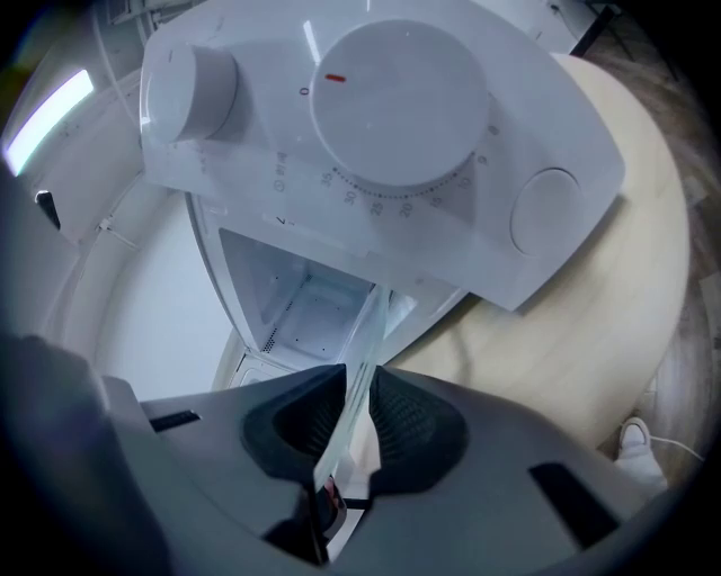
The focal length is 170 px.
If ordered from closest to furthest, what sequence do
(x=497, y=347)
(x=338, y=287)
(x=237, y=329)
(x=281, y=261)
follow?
(x=497, y=347)
(x=237, y=329)
(x=281, y=261)
(x=338, y=287)

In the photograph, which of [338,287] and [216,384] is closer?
[338,287]

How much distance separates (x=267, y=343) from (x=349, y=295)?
0.248m

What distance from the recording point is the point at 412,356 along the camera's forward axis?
0.188m

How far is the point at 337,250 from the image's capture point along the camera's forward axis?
0.354ft

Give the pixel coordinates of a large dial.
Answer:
(394, 96)

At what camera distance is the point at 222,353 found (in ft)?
2.827

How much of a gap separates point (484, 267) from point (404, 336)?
117 mm

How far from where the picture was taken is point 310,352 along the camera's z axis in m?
0.341

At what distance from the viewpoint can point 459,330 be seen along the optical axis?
0.131 metres

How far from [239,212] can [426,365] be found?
0.210 m

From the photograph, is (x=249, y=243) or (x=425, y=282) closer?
(x=425, y=282)

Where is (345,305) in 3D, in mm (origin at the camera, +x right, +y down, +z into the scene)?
(-45, 58, 461)

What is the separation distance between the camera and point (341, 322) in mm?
424

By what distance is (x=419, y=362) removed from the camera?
0.171m

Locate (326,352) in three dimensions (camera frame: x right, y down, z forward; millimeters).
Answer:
(-79, 151, 356)

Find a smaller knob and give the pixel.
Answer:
(186, 80)

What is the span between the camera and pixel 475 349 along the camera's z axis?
0.106m

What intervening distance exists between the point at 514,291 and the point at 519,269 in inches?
0.55
